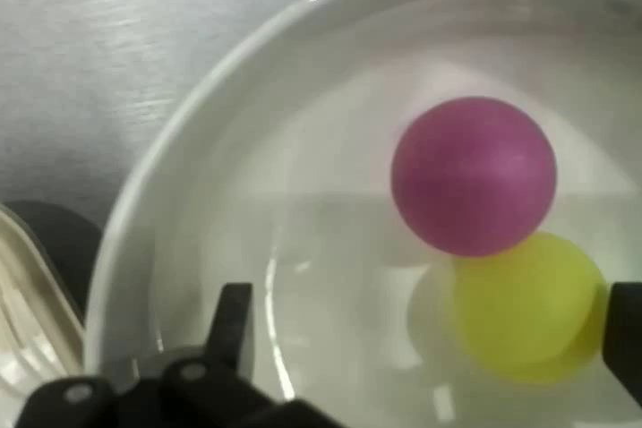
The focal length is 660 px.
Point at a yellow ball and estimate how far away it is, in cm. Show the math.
Pixel: (531, 291)
Opposite edges: (460, 335), (606, 286)
Size in the image = √((606 - 460)² + (335 - 286)²) = 154 px
True size ≈ 3.7 cm
Depth = focal length × true size / size in the image = 660 × 3.7 / 154 = 15.9 cm
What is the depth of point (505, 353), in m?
0.162
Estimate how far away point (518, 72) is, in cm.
16.8
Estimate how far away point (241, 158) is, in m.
0.173
